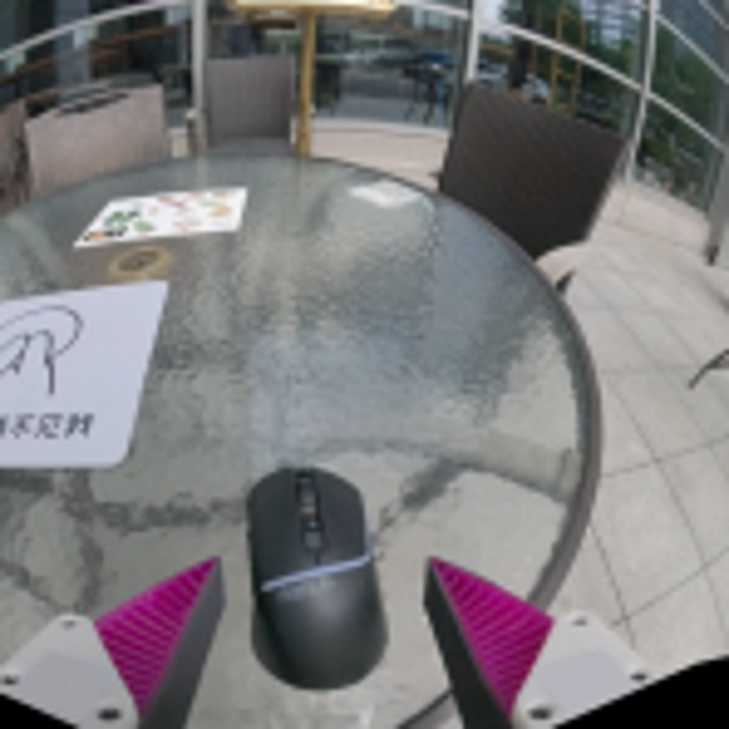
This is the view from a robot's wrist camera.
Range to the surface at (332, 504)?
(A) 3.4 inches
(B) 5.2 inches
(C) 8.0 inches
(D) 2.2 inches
C
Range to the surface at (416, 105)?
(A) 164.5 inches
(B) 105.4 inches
B
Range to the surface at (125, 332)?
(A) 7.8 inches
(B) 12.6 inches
B
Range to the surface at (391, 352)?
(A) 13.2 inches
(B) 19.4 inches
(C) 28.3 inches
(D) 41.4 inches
A
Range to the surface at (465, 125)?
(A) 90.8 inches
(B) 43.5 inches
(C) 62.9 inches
B
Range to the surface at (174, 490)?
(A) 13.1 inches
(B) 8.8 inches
B
